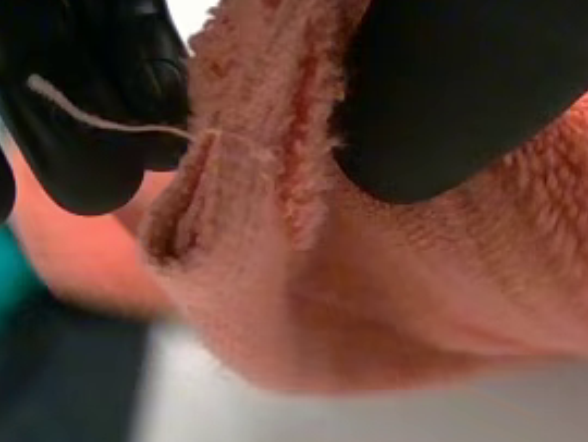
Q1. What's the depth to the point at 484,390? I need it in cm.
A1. about 20.8 cm

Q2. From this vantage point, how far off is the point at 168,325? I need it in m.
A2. about 0.275 m

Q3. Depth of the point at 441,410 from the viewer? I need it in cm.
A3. about 20.9 cm

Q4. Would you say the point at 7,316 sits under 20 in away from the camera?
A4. yes

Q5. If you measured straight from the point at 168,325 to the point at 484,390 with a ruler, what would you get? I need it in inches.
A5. about 4.3 in

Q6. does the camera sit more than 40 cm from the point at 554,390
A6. no

